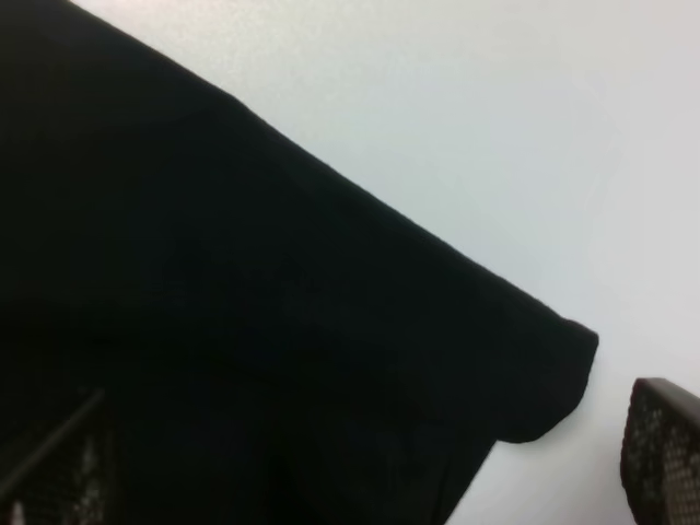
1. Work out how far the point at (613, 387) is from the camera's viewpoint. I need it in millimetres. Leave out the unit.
217
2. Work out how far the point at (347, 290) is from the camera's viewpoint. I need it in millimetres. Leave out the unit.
194
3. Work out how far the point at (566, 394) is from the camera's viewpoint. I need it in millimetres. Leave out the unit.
206
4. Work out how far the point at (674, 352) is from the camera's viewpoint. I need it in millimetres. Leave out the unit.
217
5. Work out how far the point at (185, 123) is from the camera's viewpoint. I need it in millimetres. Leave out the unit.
185
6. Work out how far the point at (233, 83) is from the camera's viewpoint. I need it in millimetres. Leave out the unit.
190
